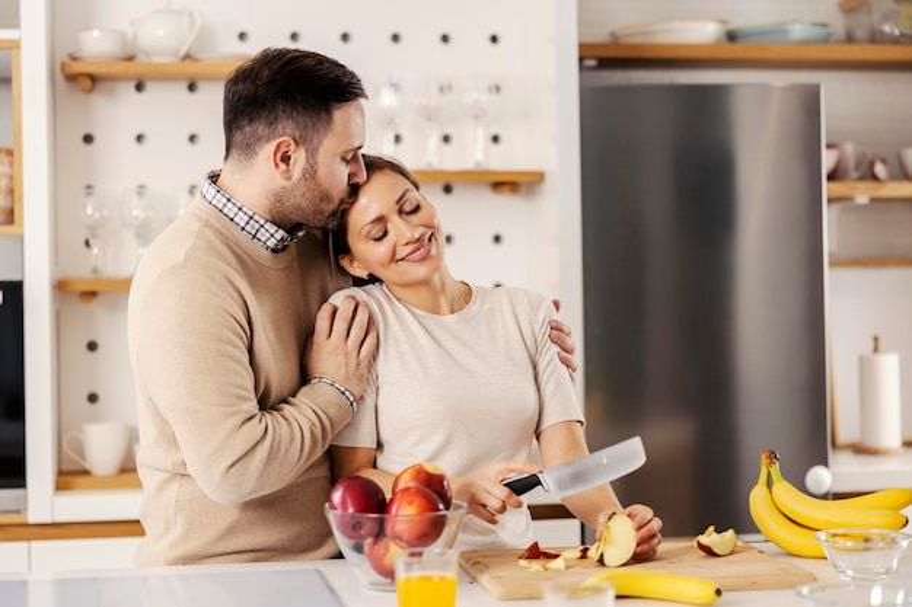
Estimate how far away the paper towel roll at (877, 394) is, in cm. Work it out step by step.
Opposite edges: (878, 334), (872, 454)
Actual size ≈ 35.8 cm
Size in pixels = √((878 - 872)² + (454 - 334)²) = 120 px
Focal length ≈ 1250 px
Depth = focal length · actual size / size in pixels = 1250 · 35.8 / 120 = 372.9 cm
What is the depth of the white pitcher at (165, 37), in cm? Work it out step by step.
Opposite edges: (129, 25), (201, 25)
Actual size ≈ 19.7 cm
Size in pixels = 201 - 129 = 72 px
Depth = focal length · actual size / size in pixels = 1250 · 19.7 / 72 = 342.0 cm
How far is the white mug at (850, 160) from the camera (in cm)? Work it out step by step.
Opposite edges: (850, 141), (850, 180)
Actual size ≈ 12.0 cm
Size in pixels = 180 - 141 = 39 px
Depth = focal length · actual size / size in pixels = 1250 · 12.0 / 39 = 384.6 cm
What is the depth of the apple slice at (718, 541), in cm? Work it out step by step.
Opposite edges: (694, 541), (737, 541)
Actual size ≈ 6.1 cm
Size in pixels = 737 - 694 = 43 px
Depth = focal length · actual size / size in pixels = 1250 · 6.1 / 43 = 177.3 cm
